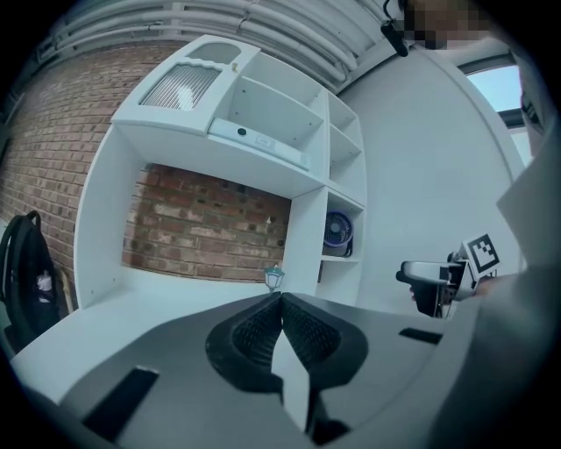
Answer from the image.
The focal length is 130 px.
Estimate the distance that separates point (x=232, y=127) and point (x=276, y=164). I need it in inches.
=> roughly 6.7 in
Is point (x=299, y=262) further back in the scene than point (x=276, y=164)? (Y/N)
=> Y.
Need depth of point (x=232, y=127) from the camera. I need it in inches.
=> About 12.4 in.
How far apart, point to point, are point (x=337, y=124) and point (x=292, y=276), in inches?
=> It comes to 41.3 in.
Answer this for the image: point (x=237, y=203) closer to the camera than point (x=337, y=124)? (Y/N)
=> Y.
How far is point (x=188, y=245) from me, looking through this camera, in inches?
=> 20.5 in or so.
Measure how far point (x=237, y=203) and point (x=188, y=245) are from each other. I need it in inches.
=> They're about 11.8 in apart.
Can you tell how far point (x=292, y=276) is from the camera, in inches?
=> 21.2 in.
